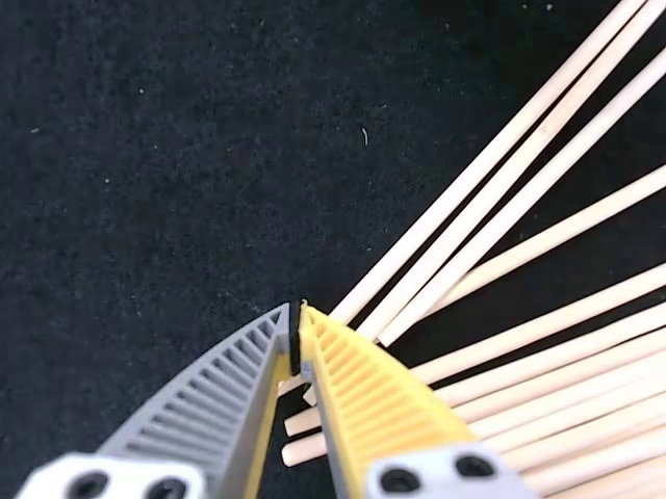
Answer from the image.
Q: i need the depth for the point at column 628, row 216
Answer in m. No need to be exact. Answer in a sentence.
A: Looking through the camera, the point at column 628, row 216 is about 0.14 metres away.
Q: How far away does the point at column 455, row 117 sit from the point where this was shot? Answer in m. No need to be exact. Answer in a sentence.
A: Relative to the camera, the point at column 455, row 117 sits at a depth of 0.14 metres.
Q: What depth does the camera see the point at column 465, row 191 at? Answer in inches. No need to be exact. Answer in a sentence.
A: The estimated depth of the point at column 465, row 191 from the camera is 5 inches.
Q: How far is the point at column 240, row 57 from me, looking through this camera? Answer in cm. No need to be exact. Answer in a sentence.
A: The point at column 240, row 57 lies at roughly 14 centimetres from the camera.
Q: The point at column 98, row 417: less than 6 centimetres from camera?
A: No
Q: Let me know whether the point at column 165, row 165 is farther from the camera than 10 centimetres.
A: Yes
